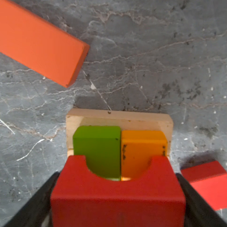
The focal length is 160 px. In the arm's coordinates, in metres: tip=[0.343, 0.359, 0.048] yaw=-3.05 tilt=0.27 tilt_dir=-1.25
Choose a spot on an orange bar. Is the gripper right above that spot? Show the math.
Orange bar: at (143, 146)
Going straight down, the gripper lands at: (116, 174)
Offset right in the picture ≈ 0.016 m
Offset up in the picture ≈ 0.017 m
Picture right, in the arm's axes = (cos(yaw), sin(yaw)) = (cos(-3.05), sin(-3.05)) = (-0.996, -0.091)
Picture up, in the arm's axes = (-sin(yaw), cos(yaw)) = (0.091, -0.996)
Move = offset right * picture right + offset up * picture up = 0.016 * (-0.996, -0.091) + 0.017 * (0.091, -0.996) = (-0.014, -0.018) m
Target = tip + move = (0.343, 0.359) + (-0.014, -0.018) = (0.329, 0.341) m
Distance to move = sqrt((-0.014)^2 + (-0.018)^2) = 0.023 m
Lined up (within 0.02 m)? 0.023 >= 0.02, so no
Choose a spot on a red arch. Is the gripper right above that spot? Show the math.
Red arch: at (117, 197)
Going straight down, the gripper lands at: (116, 174)
Offset right in the picture ≈ 0.002 m
Offset up in the picture ≈ 0.012 m (as if seen from straight overhead; perspective puts the point's pixel below the landing spot)
Picture right, in the arm's axes = (cos(yaw), sin(yaw)) = (cos(-3.05), sin(-3.05)) = (-0.996, -0.091)
Picture up, in the arm's axes = (-sin(yaw), cos(yaw)) = (0.091, -0.996)
Move = offset right * picture right + offset up * picture up = 0.002 * (-0.996, -0.091) + 0.012 * (0.091, -0.996) = (-0.001, -0.012) m
Target = tip + move = (0.343, 0.359) + (-0.001, -0.012) = (0.342, 0.347) m
Distance to move = sqrt((-0.001)^2 + (-0.012)^2) = 0.012 m
Lined up (within 0.02 m)? 0.012 < 0.02, so yes
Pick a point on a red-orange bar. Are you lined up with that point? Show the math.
Red-orange bar: at (34, 41)
Going straight down, the gripper lands at: (116, 174)
Offset right in the picture ≈ -0.052 m
Offset up in the picture ≈ 0.076 m
Picture right, in the arm's axes = (cos(yaw), sin(yaw)) = (cos(-3.05), sin(-3.05)) = (-0.996, -0.091)
Picture up, in the arm's axes = (-sin(yaw), cos(yaw)) = (0.091, -0.996)
Move = offset right * picture right + offset up * picture up = -0.052 * (-0.996, -0.091) + 0.076 * (0.091, -0.996) = (0.059, -0.071) m
Target = tip + move = (0.343, 0.359) + (0.059, -0.071) = (0.402, 0.288) m
Distance to move = sqrt(0.059^2 + (-0.071)^2) = 0.092 m
Lined up (within 0.02 m)? 0.092 >= 0.02, so no
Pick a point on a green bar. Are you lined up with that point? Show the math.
Green bar: at (97, 146)
Going straight down, the gripper lands at: (116, 174)
Offset right in the picture ≈ -0.011 m
Offset up in the picture ≈ 0.017 m
Picture right, in the arm's axes = (cos(yaw), sin(yaw)) = (cos(-3.05), sin(-3.05)) = (-0.996, -0.091)
Picture up, in the arm's axes = (-sin(yaw), cos(yaw)) = (0.091, -0.996)
Move = offset right * picture right + offset up * picture up = -0.011 * (-0.996, -0.091) + 0.017 * (0.091, -0.996) = (0.013, -0.016) m
Target = tip + move = (0.343, 0.359) + (0.013, -0.016) = (0.356, 0.343) m
Distance to move = sqrt(0.013^2 + (-0.016)^2) = 0.021 m
Lined up (within 0.02 m)? 0.021 >= 0.02, so no
